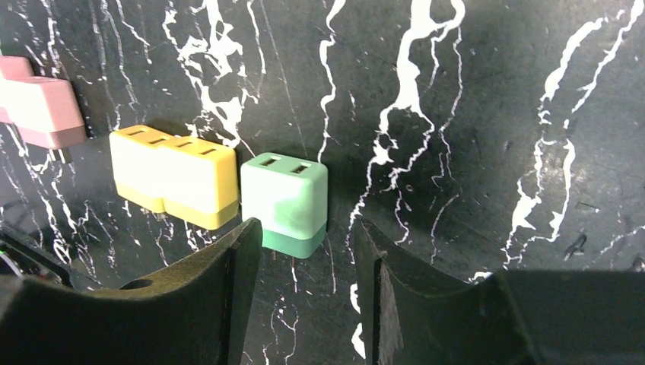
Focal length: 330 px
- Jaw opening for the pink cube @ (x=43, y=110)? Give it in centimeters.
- 4.8 cm.
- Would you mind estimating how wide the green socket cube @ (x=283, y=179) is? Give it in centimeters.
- 4.4 cm.
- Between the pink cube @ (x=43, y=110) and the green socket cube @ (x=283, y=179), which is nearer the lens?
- The green socket cube.
